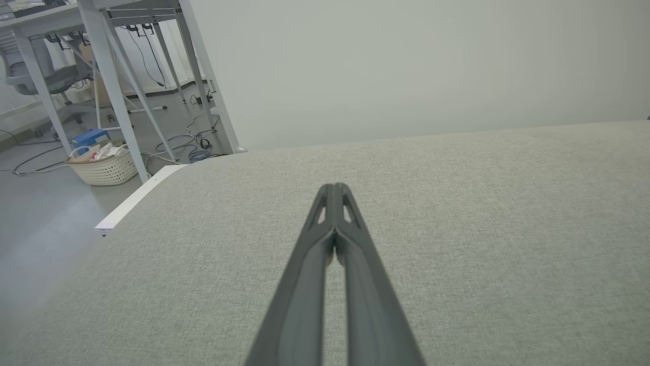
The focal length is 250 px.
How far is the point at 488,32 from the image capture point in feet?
1.77

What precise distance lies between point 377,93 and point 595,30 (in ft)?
1.61

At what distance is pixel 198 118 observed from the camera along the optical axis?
1.96 metres

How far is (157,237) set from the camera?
1.057ft

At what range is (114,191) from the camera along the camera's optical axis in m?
1.26

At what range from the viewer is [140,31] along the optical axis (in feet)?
6.61

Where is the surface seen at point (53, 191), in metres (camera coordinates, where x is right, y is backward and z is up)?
(-1.585, -1.363, -0.104)

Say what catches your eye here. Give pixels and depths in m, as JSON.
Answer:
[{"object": "woven basket", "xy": [103, 168], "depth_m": 1.159}]

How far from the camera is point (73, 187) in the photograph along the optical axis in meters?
1.35

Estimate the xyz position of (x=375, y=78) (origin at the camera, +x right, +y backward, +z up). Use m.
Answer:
(0.128, -0.630, 0.245)

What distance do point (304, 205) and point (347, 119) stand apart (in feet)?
1.43

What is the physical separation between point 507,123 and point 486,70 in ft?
0.54

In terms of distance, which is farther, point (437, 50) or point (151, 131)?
point (151, 131)

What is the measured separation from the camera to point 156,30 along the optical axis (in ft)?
6.63

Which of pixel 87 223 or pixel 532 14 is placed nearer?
pixel 532 14

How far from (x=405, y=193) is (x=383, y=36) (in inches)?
16.89

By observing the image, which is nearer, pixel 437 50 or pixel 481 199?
pixel 481 199

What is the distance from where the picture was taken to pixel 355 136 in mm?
732
